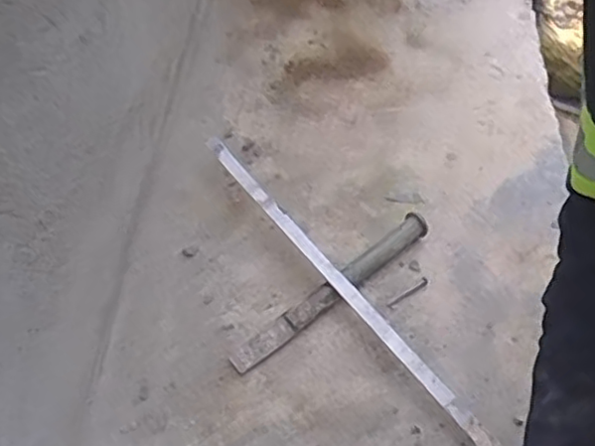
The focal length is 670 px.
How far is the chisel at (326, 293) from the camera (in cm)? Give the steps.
Opposite edges: (233, 369), (423, 219)
Actual size ≈ 23.3 cm
Size in the image = √((423 - 233)² + (369 - 219)²) = 242 px
Distance = focal length × actual size / size in the image = 670 × 23.3 / 242 = 64.5 cm
